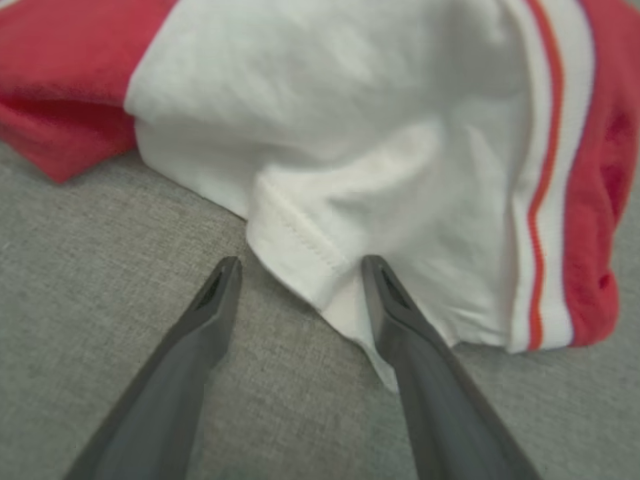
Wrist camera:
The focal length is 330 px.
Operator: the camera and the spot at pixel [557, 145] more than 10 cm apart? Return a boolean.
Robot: False
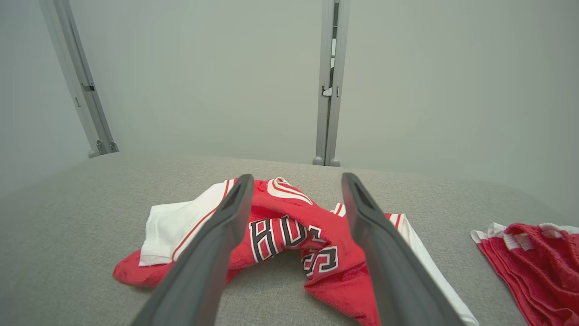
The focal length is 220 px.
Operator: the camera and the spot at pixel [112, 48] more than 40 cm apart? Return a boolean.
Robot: True
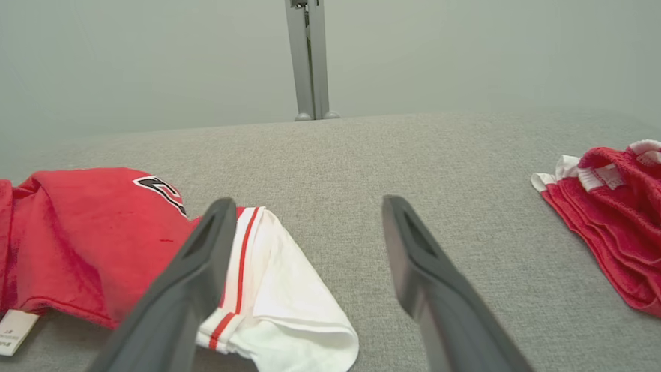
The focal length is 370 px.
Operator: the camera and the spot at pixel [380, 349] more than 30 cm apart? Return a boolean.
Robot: False
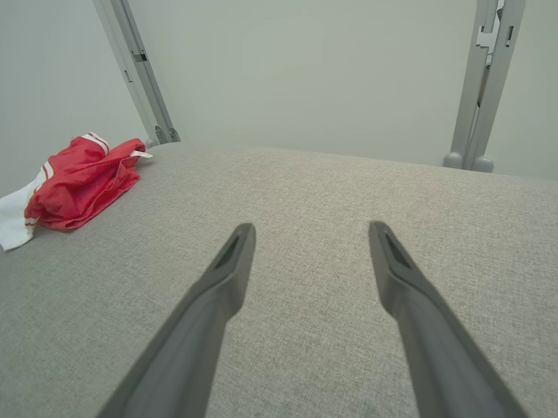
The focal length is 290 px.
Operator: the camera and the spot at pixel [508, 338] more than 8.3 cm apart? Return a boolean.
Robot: True
